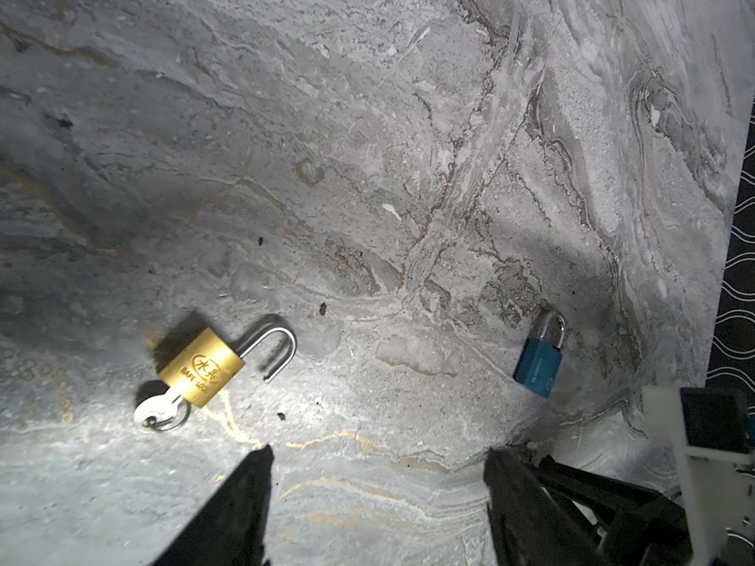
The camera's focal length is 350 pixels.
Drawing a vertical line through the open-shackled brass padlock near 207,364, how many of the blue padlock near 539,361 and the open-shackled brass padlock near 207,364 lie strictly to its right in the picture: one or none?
one
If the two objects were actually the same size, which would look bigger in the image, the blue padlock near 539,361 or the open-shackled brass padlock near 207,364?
the open-shackled brass padlock
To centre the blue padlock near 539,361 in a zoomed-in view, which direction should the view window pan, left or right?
right
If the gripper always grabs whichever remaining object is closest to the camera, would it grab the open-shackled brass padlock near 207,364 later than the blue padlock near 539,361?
no
